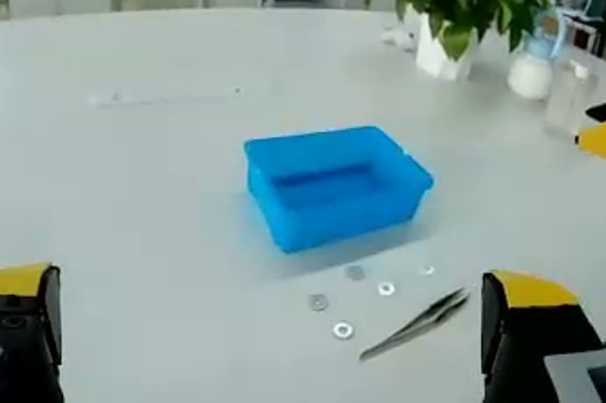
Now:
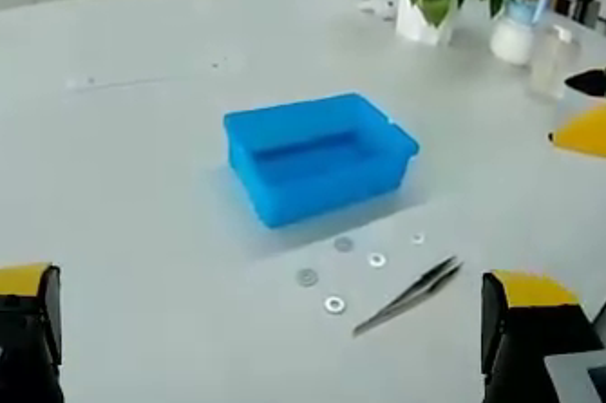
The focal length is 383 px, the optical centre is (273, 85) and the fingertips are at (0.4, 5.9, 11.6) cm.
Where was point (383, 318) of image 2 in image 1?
[390, 345]
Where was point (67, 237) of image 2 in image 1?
[79, 246]
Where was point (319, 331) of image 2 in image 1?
[327, 355]
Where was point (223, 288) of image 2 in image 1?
[235, 308]
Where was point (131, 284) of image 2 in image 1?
[142, 298]
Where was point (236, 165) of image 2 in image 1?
[254, 190]
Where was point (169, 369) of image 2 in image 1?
[176, 383]
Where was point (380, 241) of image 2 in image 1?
[391, 270]
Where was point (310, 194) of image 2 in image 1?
[325, 221]
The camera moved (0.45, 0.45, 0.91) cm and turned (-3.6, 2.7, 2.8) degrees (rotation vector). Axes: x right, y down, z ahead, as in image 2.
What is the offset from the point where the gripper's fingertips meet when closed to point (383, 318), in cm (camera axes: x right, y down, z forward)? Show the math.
In image 1: (390, 345)
Lens distortion: too large to triangulate
Depth ≈ 24.4 cm
Right of the camera ≈ 8.4 cm
Down from the camera ≈ 17.8 cm
Offset = (right, down, depth) - fingertips = (8.4, 17.8, 24.4) - (0.4, 5.9, 11.6) = (8.0, 11.9, 12.8) cm
Would closing now pinch that exact spot? no
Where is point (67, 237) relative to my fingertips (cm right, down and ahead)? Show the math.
In image 1: (79, 246)
Lens distortion: too large to triangulate
Depth ≈ 28.8 cm
Right of the camera ≈ -18.5 cm
Down from the camera ≈ 13.7 cm
Offset = (right, down, depth) - fingertips = (-18.5, 13.7, 28.8) - (0.4, 5.9, 11.6) = (-18.9, 7.8, 17.2) cm
Would closing now pinch that exact spot? no
